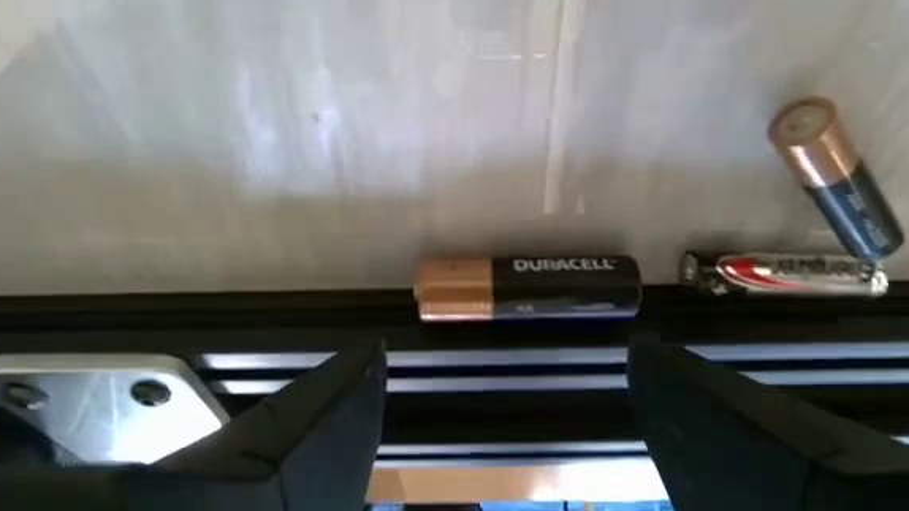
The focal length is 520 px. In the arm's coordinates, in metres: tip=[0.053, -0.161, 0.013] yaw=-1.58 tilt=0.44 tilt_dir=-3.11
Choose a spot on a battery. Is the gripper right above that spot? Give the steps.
Battery: at (486, 287)
Going straight down, the gripper lands at: (504, 332)
Gap right in the picture ~ -0.004 m
Gap up in the picture ~ 0.013 m
Picture right, in the arm's axes = (cos(yaw), sin(yaw)) = (cos(-1.58), sin(-1.58)) = (-0.009, -1.000)
Picture up, in the arm's axes = (-sin(yaw), cos(yaw)) = (1.000, -0.009)
Move = gap right * picture right + gap up * picture up = -0.004 * (-0.009, -1.000) + 0.013 * (1.000, -0.009) = (0.013, 0.004) m
Goal = tip + move = (0.053, -0.161) + (0.013, 0.004) = (0.066, -0.157) m
Length of the move = sqrt(0.013**2 + 0.004**2) = 0.014 m
Lined up (within 0.02 m)? 0.014 < 0.02, so yes
